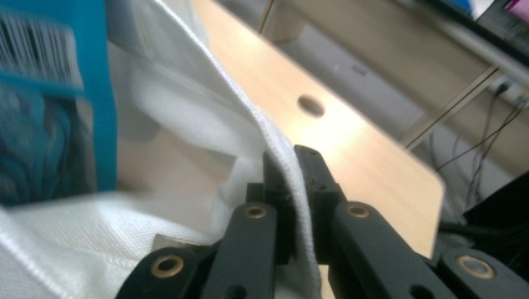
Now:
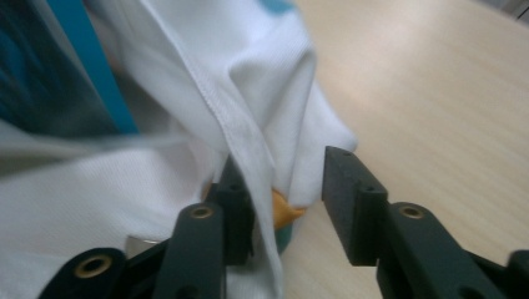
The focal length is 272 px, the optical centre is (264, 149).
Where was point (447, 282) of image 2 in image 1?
on the gripper
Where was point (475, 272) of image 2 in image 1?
on the gripper
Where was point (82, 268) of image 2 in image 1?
on the gripper
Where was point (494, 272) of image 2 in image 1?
on the gripper
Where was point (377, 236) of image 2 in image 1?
on the gripper
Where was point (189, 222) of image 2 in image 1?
on the gripper
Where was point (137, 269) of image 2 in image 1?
on the gripper
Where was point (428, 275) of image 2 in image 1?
on the gripper
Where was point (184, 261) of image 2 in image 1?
on the gripper
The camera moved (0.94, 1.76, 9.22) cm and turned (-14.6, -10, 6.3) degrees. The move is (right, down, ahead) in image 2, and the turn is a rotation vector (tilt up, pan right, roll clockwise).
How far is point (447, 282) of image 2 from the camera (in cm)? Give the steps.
Match in image 1: it moves with the camera, so can't triangulate
Depth by eye ~ 4.7 cm
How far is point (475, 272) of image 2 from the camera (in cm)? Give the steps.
Match in image 1: it moves with the camera, so can't triangulate
Depth by eye ~ 5.0 cm
